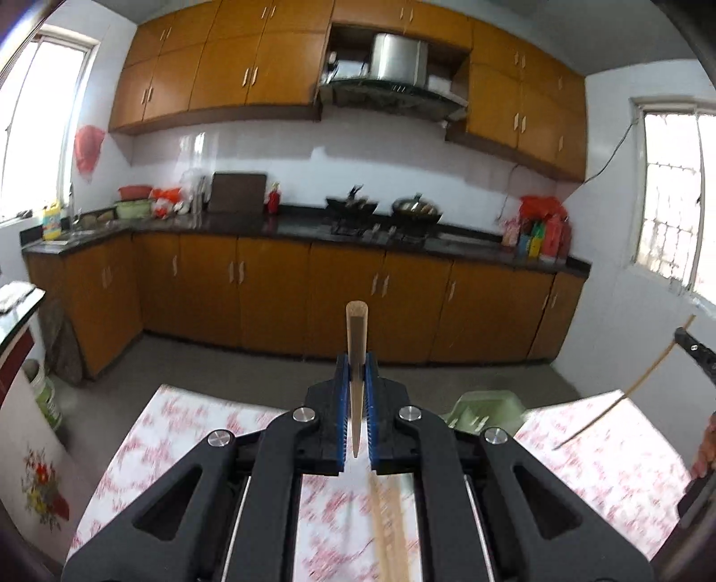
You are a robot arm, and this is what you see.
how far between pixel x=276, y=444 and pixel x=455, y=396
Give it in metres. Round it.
1.6

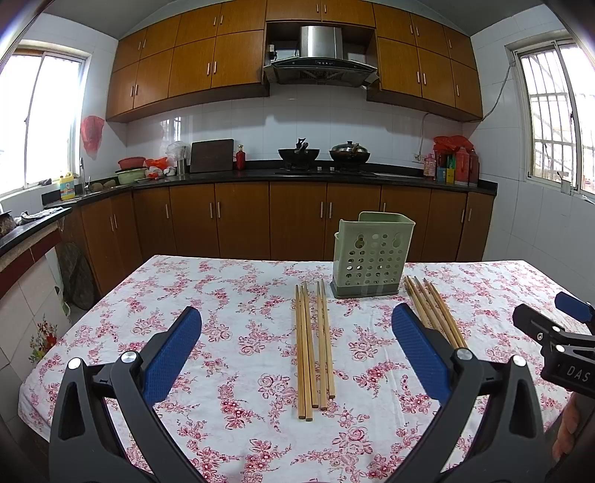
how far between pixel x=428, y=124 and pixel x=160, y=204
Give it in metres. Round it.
2.5

